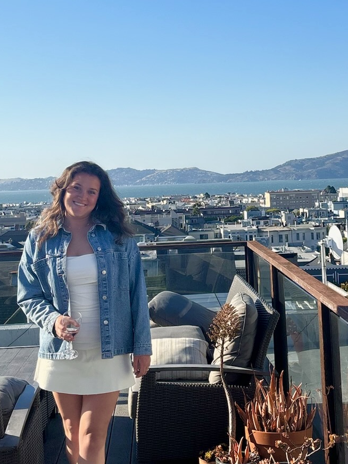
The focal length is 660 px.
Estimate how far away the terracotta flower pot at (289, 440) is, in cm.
272.9
